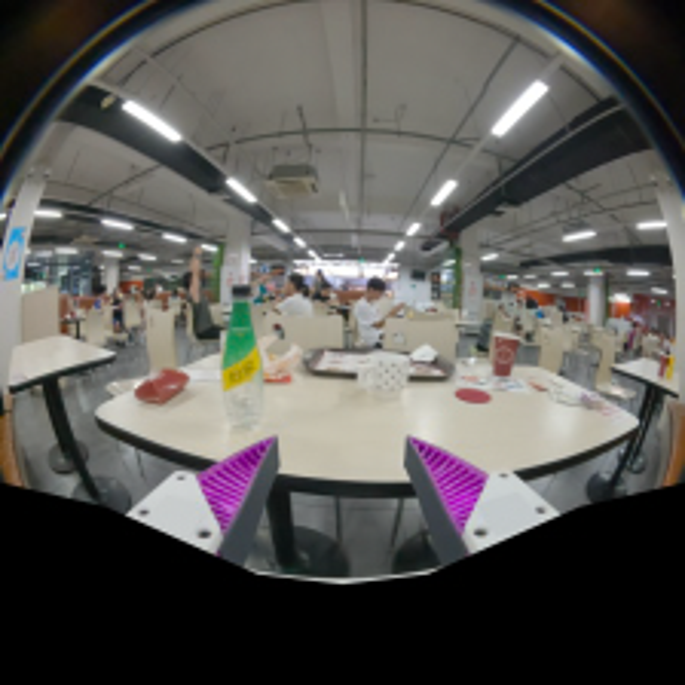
point (200, 448) camera depth (cm) ... 29.3
further back: the round white table @ (337, 435) or the red cup @ (506, 356) ... red cup
more distant: the green plastic bottle @ (243, 353) or the red plate @ (160, 389) ... red plate
